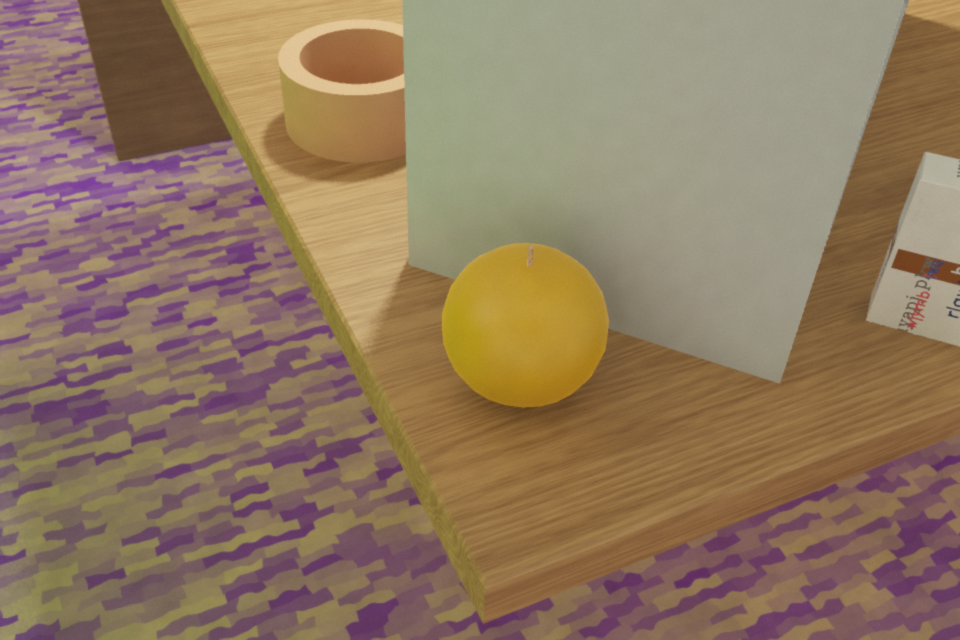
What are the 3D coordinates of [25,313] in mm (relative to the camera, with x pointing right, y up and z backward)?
(-717, 10, -1588)

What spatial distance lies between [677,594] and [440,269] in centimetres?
82.0

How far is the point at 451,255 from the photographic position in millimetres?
547

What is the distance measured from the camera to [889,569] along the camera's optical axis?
1277 mm

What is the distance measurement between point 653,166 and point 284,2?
463 millimetres

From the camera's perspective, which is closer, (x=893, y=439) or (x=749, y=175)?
(x=749, y=175)

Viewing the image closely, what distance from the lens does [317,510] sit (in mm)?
1320

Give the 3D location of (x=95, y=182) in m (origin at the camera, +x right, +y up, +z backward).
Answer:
(-0.711, 0.254, -1.860)

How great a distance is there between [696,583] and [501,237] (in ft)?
2.817

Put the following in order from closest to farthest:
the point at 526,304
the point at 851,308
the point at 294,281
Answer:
the point at 526,304 < the point at 851,308 < the point at 294,281

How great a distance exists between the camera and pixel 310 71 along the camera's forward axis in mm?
671

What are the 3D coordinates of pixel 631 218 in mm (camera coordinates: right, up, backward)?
(72, 48, -481)

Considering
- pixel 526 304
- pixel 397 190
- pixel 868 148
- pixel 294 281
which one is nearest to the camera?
pixel 526 304

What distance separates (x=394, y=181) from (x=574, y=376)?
0.227 metres

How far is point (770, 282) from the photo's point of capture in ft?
1.539

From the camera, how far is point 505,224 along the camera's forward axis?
517 mm

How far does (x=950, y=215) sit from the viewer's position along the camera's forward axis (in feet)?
1.589

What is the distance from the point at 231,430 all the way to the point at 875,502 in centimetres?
89.0

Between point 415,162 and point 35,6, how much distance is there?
223.7cm

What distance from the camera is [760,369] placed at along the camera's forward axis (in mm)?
503

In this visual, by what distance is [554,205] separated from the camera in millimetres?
496

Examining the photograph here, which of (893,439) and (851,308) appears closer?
(893,439)
